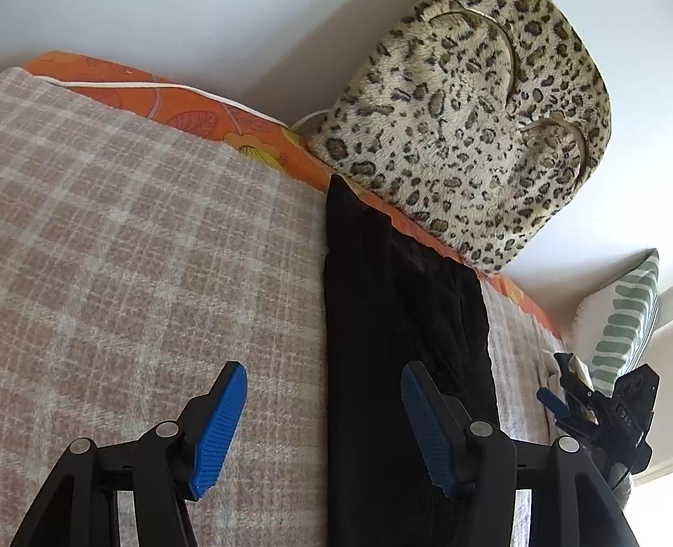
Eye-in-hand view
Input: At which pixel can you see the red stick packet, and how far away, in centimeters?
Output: I'd need a view that shows the red stick packet, and this one doesn't.
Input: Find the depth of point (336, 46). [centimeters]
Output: 31.1 centimetres
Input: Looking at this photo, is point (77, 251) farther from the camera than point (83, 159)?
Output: No
